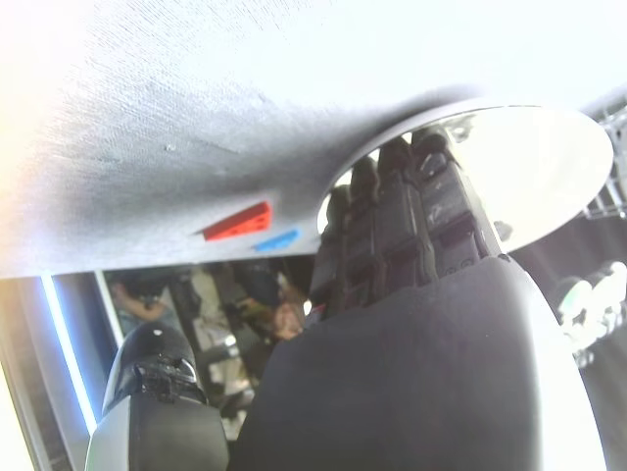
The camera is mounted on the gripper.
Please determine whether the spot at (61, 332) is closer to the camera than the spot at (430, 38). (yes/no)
no
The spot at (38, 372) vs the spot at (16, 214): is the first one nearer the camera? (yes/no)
no
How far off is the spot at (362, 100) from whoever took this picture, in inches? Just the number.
5.2
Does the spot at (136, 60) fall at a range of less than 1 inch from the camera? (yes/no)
no
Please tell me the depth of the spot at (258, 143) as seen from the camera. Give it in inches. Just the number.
5.3
